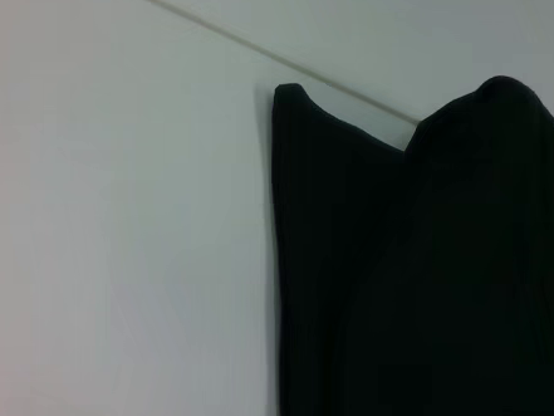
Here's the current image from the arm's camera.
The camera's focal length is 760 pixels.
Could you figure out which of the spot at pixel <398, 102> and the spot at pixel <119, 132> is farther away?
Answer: The more distant is the spot at pixel <398, 102>.
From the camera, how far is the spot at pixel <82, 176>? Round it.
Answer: The spot at pixel <82, 176> sits about 0.23 m away.
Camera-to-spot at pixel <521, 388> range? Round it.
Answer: Approximately 0.29 m.
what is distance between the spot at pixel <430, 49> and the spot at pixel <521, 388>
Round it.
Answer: Estimated: 0.21 m.
